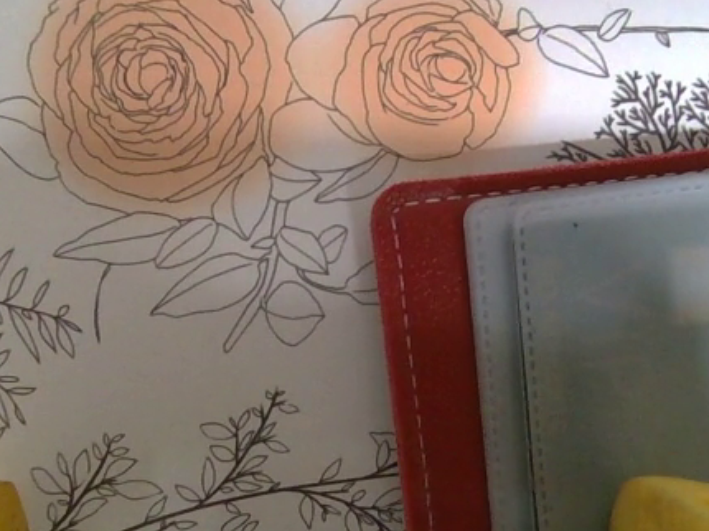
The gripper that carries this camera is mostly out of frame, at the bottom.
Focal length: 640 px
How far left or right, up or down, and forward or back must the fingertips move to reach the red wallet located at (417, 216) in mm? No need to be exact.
11 mm to the right / 38 mm up / 18 mm forward
